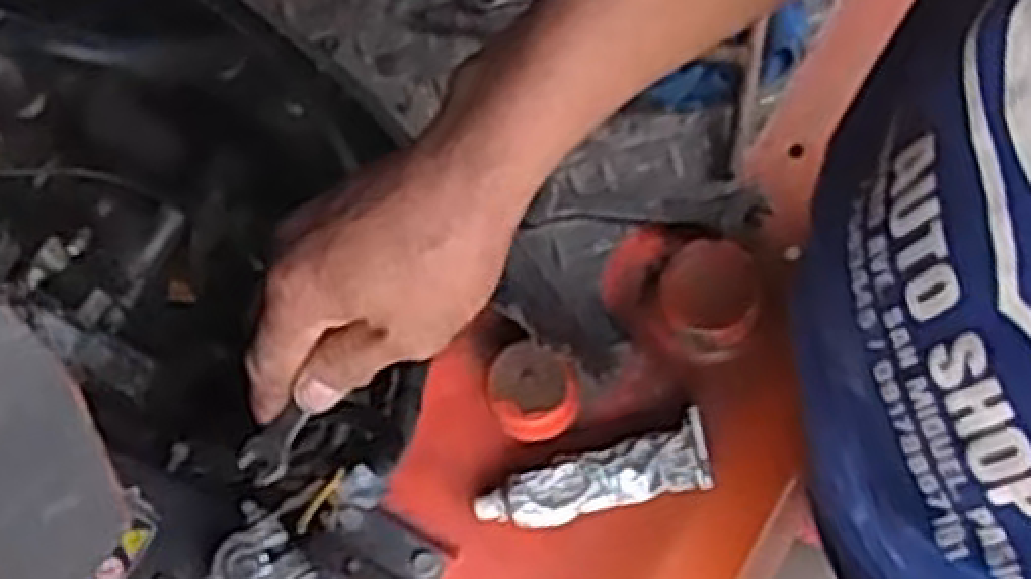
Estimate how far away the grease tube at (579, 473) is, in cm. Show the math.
Edge pixels: (473, 508), (708, 446)
Real span: about 13.6 cm
Span in pixels = sqrt((708 - 473)^2 + (508 - 446)^2) = 243 px
Focal length: about 1380 px
Distance = focal length * real span / span in pixels = 1380 * 13.6 / 243 = 77.2 cm
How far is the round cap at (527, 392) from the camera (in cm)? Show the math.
Edge pixels: (533, 339), (533, 445)
Real span: about 5.9 cm
Span in pixels = 445 - 339 = 106 px
Distance = focal length * real span / span in pixels = 1380 * 5.9 / 106 = 76.8 cm
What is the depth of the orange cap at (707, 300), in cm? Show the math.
Edge pixels: (705, 236), (705, 365)
Real span: about 7.3 cm
Span in pixels = 365 - 236 = 129 px
Distance = focal length * real span / span in pixels = 1380 * 7.3 / 129 = 78.1 cm
